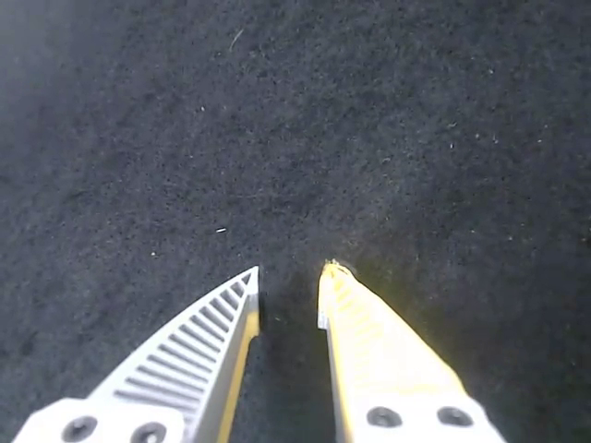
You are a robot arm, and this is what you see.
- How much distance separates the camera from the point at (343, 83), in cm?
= 14.5
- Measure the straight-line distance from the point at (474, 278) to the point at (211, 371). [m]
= 0.086
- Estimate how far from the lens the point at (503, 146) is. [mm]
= 137
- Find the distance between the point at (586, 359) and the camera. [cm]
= 12.3
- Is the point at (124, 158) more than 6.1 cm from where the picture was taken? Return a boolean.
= true
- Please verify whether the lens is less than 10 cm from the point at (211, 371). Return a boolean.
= true
